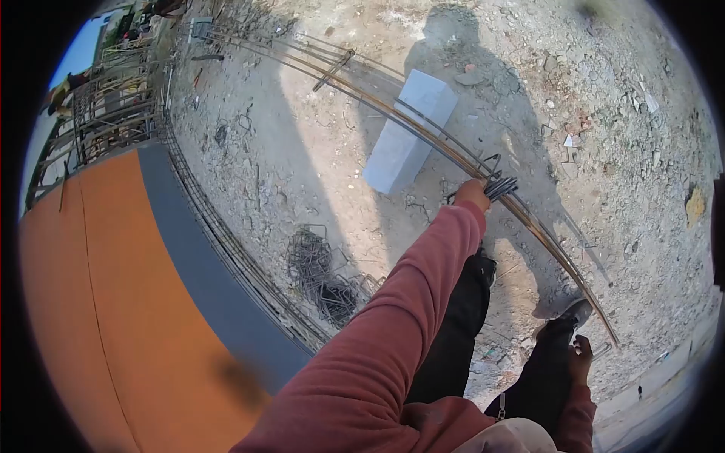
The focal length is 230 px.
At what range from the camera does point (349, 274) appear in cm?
111.9

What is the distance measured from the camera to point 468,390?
1.051 m

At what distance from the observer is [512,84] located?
0.520m

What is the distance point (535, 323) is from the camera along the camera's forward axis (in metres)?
0.751

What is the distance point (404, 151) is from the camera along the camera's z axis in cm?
58.5

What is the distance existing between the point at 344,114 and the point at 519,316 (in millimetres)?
1094

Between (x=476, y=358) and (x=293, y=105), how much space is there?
4.933 feet

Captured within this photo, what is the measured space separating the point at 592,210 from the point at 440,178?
58.0cm

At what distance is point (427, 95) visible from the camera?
49.9 cm

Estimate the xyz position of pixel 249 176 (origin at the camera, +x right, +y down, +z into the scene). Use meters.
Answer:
(-0.784, -0.345, 1.281)

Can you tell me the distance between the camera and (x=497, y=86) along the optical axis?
543 mm

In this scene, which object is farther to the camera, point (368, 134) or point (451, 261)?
point (368, 134)

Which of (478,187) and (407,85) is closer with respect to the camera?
(478,187)

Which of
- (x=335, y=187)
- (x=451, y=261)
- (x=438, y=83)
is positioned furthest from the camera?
(x=335, y=187)

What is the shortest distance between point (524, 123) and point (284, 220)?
1200 mm

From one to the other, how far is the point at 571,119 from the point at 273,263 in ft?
5.440

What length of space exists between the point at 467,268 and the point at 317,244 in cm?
75.9

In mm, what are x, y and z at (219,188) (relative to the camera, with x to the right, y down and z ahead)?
(-1229, -343, 1519)

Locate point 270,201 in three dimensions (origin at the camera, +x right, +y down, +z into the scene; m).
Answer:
(-0.595, -0.174, 1.234)

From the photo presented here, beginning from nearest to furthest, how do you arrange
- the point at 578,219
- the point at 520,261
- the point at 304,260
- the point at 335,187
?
the point at 578,219, the point at 520,261, the point at 335,187, the point at 304,260

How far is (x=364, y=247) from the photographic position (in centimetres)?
101.0

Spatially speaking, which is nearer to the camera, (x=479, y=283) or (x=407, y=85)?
(x=407, y=85)

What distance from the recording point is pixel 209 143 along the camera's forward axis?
1.455 metres
